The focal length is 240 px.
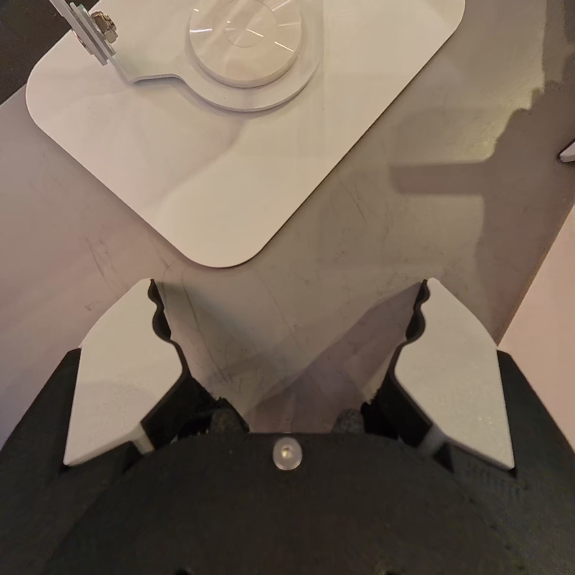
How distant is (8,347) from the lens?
0.133m

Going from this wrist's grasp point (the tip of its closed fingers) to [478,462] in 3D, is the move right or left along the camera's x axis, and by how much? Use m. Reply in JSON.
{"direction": "right", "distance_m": 0.040}

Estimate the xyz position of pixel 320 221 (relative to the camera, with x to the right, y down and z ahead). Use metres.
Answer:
(0.019, -0.038, 0.138)

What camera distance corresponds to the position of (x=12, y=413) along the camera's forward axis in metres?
0.130

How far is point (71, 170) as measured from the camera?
0.141m

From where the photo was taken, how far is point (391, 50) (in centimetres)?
14.2

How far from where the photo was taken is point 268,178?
0.137m

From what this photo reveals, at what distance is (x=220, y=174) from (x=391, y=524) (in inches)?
6.02

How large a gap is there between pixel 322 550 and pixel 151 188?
0.531 feet

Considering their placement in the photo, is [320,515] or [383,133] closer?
[320,515]

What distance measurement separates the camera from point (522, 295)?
0.133 metres

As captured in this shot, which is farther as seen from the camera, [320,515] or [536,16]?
[536,16]

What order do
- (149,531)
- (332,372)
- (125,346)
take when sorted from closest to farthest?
(149,531) < (125,346) < (332,372)

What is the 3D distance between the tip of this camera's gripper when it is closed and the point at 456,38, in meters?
0.173

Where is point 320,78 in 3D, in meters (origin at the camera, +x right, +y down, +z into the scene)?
(0.019, -0.123, 0.141)

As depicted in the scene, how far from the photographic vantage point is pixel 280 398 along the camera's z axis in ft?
0.428

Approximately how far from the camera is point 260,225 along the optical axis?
0.135 meters

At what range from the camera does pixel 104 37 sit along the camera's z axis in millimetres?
119

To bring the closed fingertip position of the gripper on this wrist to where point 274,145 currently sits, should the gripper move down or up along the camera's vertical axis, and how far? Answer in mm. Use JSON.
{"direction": "up", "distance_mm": 71}

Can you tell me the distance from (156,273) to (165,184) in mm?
51

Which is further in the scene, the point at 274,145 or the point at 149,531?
the point at 274,145

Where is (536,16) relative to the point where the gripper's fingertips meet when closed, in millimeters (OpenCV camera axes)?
(150, -154, 3)

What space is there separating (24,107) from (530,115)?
299mm

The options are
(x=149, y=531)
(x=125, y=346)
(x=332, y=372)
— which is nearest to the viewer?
(x=149, y=531)

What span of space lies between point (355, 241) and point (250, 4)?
5.81 inches

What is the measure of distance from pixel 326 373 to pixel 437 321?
6.5 cm

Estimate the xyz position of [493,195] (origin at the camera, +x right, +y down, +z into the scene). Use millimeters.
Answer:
(118, -53, 138)
